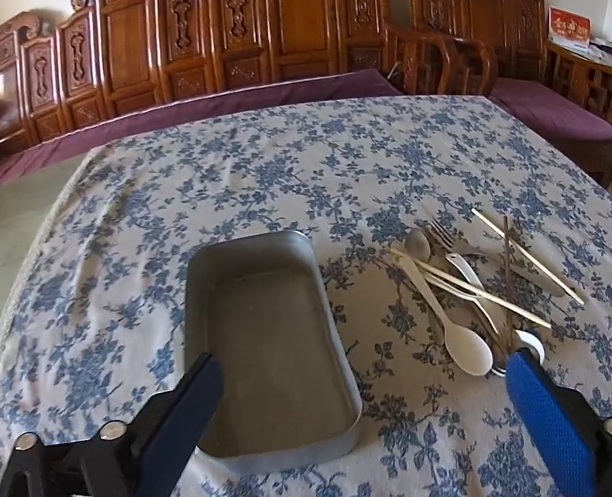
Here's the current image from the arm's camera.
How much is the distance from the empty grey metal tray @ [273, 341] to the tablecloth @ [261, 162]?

Estimated: 0.338 m.

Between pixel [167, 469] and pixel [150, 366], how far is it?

The distance is about 0.267 m.

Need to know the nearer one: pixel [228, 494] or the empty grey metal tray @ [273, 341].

Pretty sure it's pixel [228, 494].

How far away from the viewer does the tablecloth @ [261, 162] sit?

About 0.571 m from the camera.

